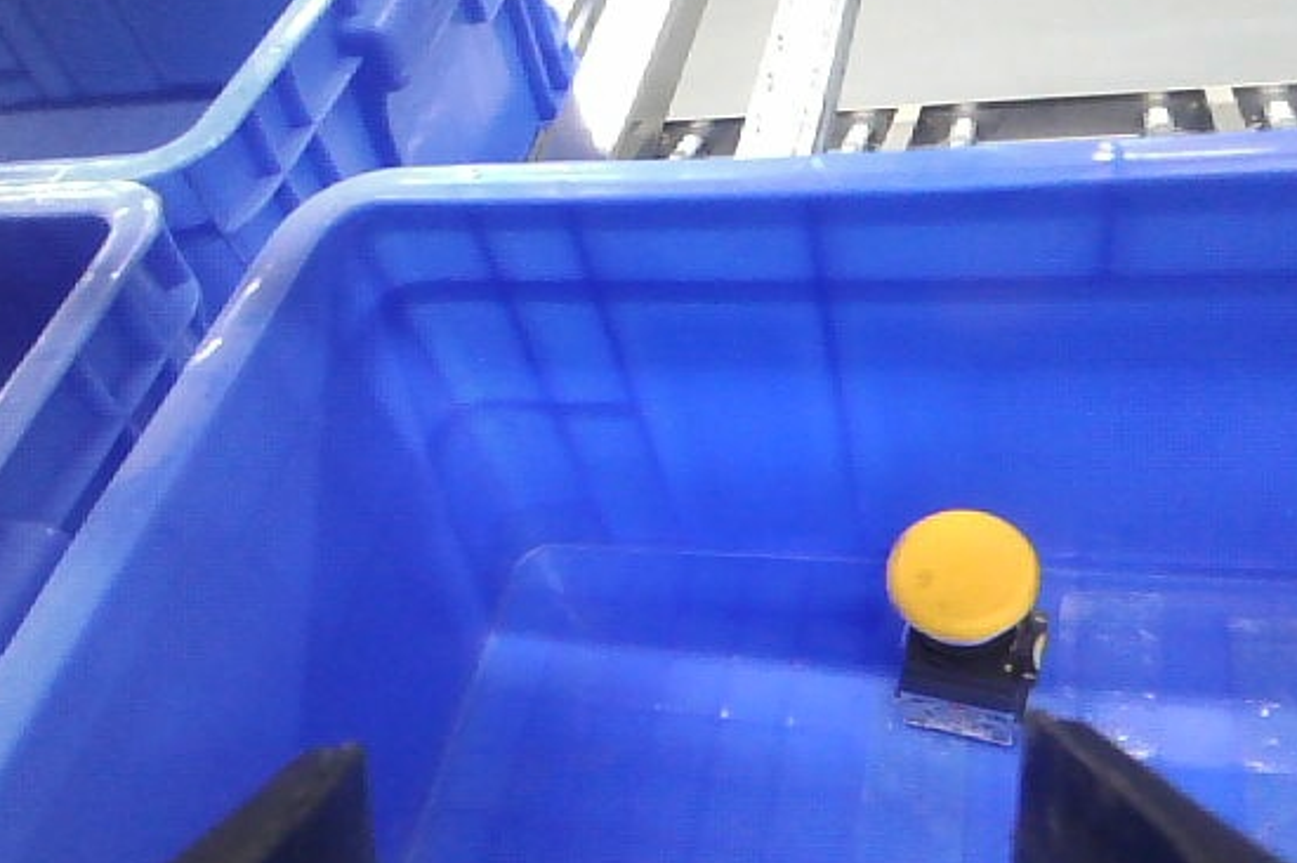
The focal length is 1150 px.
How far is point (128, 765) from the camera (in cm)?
24.7
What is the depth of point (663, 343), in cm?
32.4
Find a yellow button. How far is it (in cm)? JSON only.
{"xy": [963, 569], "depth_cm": 29.1}
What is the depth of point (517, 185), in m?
0.297
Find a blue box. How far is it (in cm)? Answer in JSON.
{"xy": [527, 486], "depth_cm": 39.4}
